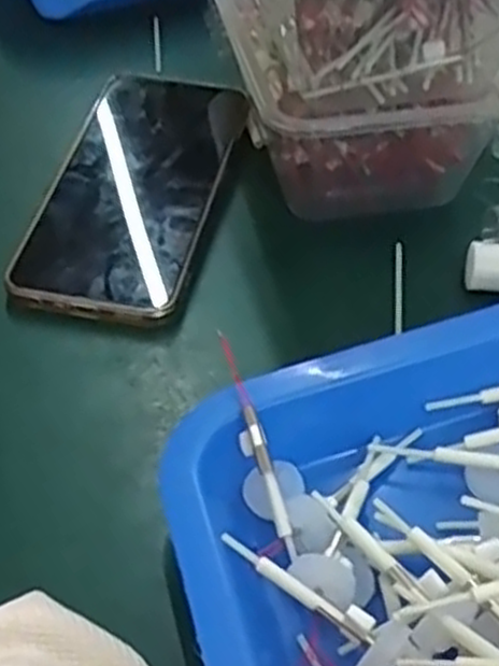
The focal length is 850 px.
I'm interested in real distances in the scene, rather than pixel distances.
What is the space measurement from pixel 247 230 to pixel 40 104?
0.137 m

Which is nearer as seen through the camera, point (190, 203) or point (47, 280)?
point (47, 280)

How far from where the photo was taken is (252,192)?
0.434 metres

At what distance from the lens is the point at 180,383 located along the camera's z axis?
1.135 feet

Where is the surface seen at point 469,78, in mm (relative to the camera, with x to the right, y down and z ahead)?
(91, -105, 368)

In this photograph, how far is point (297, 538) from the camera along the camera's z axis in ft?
0.895

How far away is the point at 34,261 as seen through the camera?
1.244 feet

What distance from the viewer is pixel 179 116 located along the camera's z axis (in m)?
0.446

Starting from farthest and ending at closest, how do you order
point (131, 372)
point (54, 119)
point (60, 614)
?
point (54, 119) > point (131, 372) > point (60, 614)

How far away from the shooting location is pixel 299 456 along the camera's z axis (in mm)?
302

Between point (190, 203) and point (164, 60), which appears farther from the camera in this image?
point (164, 60)

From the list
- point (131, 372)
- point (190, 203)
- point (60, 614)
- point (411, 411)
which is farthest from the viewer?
point (190, 203)

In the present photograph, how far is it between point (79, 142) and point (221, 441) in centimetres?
20.3

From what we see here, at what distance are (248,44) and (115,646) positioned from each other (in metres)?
0.278

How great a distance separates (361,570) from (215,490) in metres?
0.055

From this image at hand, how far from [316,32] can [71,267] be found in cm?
14.3

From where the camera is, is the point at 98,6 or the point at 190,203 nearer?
the point at 190,203

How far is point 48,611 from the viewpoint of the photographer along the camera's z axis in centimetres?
24.2

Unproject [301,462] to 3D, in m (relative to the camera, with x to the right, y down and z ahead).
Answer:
(0.019, 0.047, 0.303)

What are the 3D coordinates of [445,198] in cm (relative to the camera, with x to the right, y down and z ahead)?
(9.6, -6.5, 42.6)

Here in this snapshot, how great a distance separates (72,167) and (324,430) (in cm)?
19.6

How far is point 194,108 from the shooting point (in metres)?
0.449

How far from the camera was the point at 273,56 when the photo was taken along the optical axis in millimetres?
414
